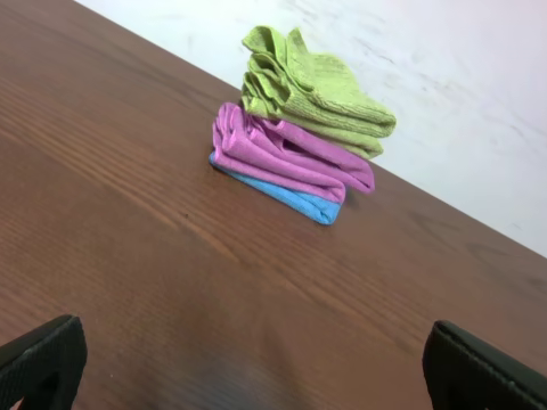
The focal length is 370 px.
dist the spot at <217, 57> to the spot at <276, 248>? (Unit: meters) 0.399 m
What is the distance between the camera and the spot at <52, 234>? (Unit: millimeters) 260 mm
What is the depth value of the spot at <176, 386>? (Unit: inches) 8.8 in
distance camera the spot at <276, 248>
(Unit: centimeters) 35.8 cm
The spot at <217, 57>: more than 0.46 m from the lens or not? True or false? true
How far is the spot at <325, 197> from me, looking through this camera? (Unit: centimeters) 42.0 cm
